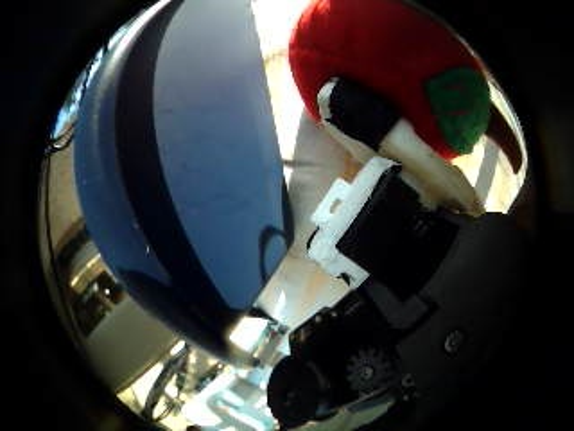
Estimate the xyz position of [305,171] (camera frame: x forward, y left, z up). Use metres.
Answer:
(0.088, -0.013, 0.027)

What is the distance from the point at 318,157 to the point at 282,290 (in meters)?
0.170

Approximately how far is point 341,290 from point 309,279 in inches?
1.38

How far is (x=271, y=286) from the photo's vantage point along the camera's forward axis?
0.591 ft

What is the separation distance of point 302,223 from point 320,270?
0.168ft

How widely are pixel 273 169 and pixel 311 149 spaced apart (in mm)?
29

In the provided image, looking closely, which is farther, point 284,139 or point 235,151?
point 284,139

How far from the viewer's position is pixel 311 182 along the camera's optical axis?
89 millimetres

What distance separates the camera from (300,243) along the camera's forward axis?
0.117 meters

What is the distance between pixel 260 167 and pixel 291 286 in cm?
14.9

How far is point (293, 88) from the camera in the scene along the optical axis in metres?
0.066

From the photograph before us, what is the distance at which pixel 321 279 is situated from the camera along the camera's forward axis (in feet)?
0.409

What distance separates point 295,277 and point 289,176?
110 millimetres

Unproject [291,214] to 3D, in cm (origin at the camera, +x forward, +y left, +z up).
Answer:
(10.5, -0.4, -0.2)

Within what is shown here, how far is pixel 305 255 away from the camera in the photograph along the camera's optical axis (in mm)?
121

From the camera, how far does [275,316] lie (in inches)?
9.70

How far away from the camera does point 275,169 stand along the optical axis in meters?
0.073

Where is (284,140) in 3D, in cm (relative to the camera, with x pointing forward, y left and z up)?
(8.5, 0.1, 4.8)

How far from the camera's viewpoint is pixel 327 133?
0.071 metres
